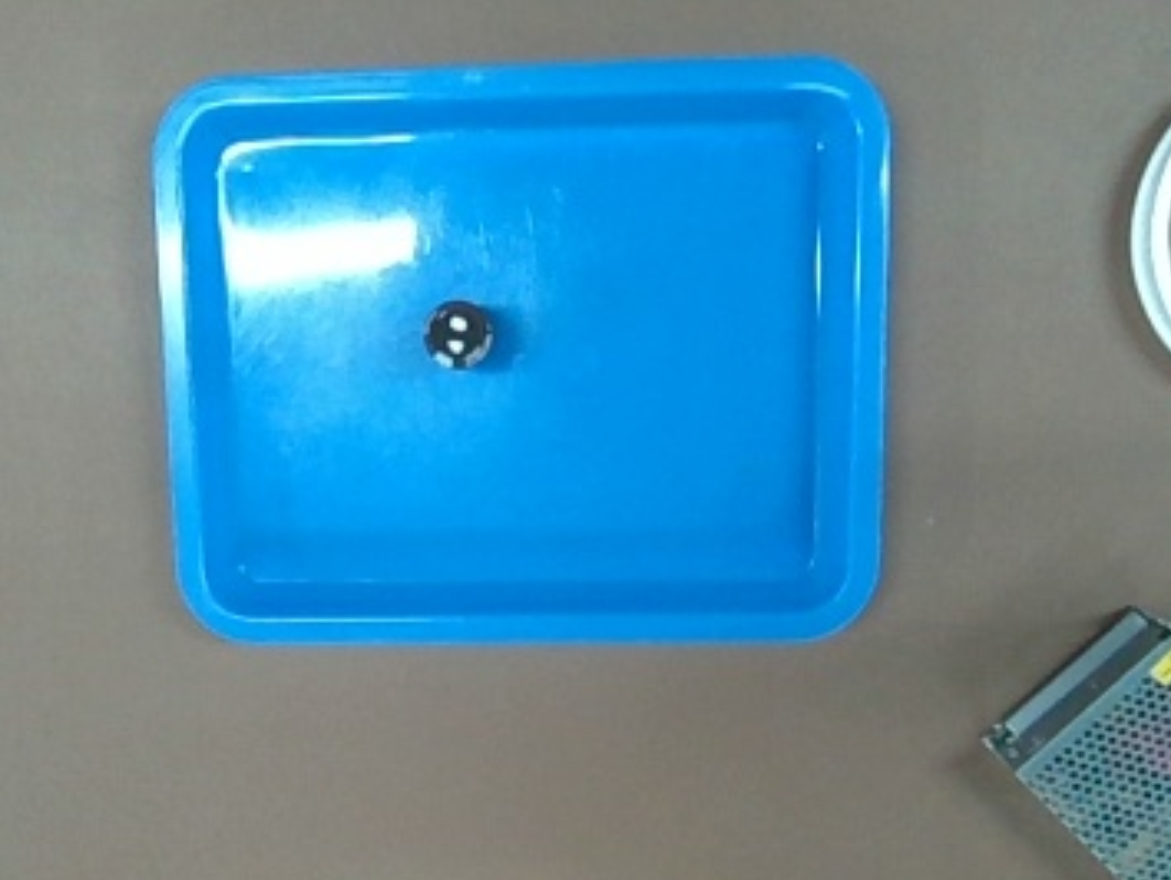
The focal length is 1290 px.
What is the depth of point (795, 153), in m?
0.600
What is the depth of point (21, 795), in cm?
68.0
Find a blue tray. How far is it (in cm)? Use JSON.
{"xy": [216, 395], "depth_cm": 62.5}
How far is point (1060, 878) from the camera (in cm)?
65.6
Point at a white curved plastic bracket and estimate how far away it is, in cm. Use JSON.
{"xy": [1152, 229], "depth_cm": 57.9}
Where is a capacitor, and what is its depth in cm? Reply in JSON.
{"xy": [461, 332], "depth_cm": 57.6}
